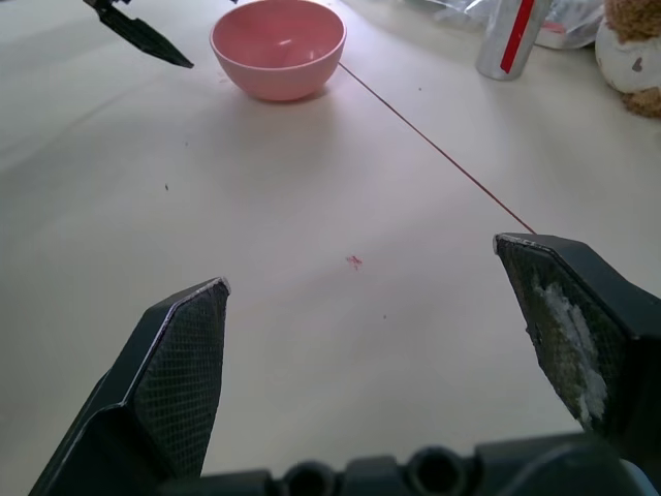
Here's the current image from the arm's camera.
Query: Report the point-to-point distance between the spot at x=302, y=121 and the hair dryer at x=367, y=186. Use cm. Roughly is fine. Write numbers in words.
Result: no hair dryer visible
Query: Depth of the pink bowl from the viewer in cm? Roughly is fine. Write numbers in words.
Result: forty-three centimetres
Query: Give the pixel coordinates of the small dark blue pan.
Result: not in view
